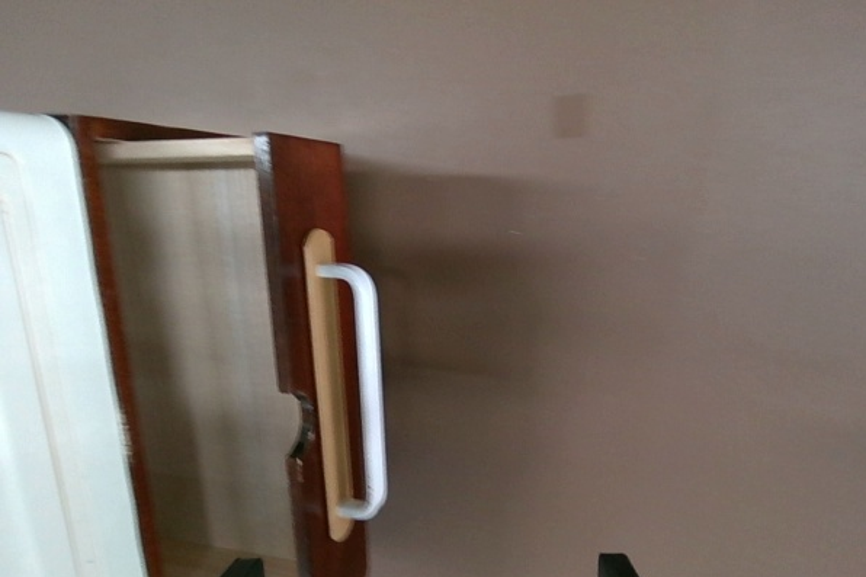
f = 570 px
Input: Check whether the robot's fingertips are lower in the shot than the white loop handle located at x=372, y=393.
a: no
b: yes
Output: b
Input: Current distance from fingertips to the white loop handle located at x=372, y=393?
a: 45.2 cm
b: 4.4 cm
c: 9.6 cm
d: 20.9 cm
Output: d
